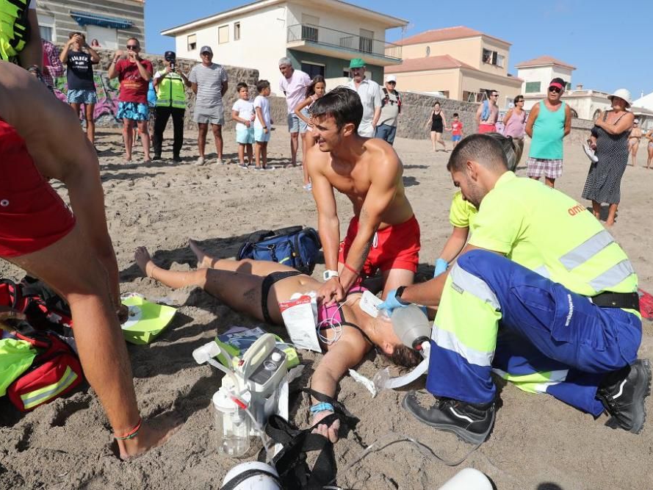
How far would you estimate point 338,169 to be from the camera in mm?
3477

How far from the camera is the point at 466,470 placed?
1701 millimetres

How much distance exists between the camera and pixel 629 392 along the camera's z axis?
85.0 inches

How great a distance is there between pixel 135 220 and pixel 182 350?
8.79ft

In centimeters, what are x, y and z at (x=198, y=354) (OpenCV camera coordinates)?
(-53, 46, 201)

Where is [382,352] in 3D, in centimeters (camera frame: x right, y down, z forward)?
(33, 62, 277)

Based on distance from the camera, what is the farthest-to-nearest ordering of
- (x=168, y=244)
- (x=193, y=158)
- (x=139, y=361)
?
(x=193, y=158), (x=168, y=244), (x=139, y=361)

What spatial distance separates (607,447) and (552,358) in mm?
442

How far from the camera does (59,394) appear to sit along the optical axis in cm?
216

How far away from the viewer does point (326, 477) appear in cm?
186

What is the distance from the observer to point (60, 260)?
161 centimetres

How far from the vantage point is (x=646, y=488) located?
1.90m

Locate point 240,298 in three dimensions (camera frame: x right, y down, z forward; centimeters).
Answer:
(-57, 35, 316)

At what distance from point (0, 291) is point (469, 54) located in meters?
47.0

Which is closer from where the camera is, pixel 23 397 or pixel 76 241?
pixel 76 241

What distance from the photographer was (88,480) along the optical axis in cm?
176

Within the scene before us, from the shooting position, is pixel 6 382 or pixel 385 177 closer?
pixel 6 382

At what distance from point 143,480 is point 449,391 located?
1.32m

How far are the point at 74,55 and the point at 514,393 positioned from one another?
7.68m

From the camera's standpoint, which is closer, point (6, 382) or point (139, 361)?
point (6, 382)

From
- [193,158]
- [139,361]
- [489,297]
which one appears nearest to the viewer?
[489,297]

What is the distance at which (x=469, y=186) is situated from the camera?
7.93ft

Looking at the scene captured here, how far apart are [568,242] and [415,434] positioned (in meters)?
1.12
